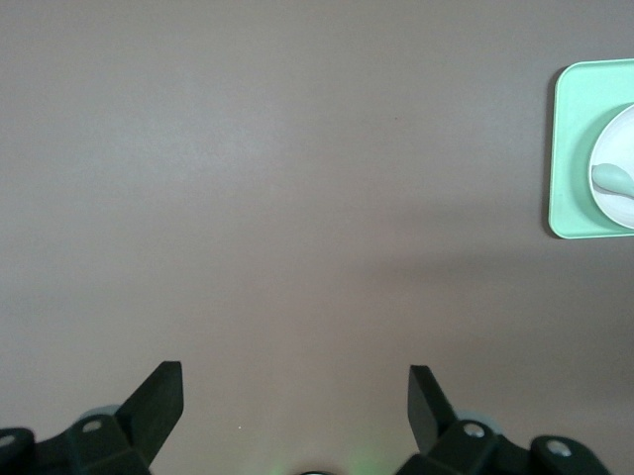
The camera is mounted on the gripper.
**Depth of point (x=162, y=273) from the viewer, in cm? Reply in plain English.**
Roughly 64.1cm.

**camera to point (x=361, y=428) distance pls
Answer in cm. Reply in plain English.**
It's roughly 68.7cm from the lens.

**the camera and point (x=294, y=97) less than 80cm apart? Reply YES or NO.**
YES.

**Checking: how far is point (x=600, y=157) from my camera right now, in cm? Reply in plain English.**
I'd estimate 58.9cm.

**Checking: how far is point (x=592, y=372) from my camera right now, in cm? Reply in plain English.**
That's 65.9cm.

